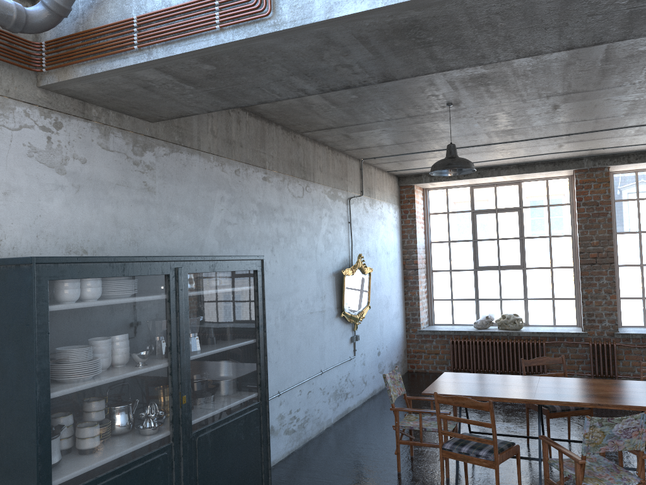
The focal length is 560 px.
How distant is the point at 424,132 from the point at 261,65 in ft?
14.5

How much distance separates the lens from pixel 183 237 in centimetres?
495

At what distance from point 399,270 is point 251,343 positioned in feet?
21.4

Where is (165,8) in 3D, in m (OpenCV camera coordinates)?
(-0.90, -1.33, 3.19)

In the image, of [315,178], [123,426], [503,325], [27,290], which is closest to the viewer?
[27,290]

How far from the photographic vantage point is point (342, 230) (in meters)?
8.38

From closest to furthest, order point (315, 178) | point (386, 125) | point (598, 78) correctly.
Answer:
1. point (598, 78)
2. point (386, 125)
3. point (315, 178)

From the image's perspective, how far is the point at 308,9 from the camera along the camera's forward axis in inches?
112

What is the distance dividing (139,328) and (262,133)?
129 inches

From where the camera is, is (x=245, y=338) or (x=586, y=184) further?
(x=586, y=184)

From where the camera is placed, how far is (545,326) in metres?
10.8

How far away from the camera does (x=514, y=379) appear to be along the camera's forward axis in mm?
5947

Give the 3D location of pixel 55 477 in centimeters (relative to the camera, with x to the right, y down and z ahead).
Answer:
(-143, 125, 298)

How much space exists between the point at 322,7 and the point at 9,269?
2.12 m

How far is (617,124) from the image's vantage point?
7.42m

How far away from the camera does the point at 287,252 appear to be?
6.72 metres

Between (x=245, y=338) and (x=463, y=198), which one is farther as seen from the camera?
(x=463, y=198)

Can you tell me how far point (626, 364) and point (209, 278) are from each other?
27.0 ft

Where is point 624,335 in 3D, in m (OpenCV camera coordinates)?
(5.13, 1.57, 9.51)

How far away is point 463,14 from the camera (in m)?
2.80

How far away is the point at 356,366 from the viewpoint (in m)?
8.60

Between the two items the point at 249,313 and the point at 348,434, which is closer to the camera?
the point at 249,313

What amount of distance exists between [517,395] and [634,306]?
6.29 m
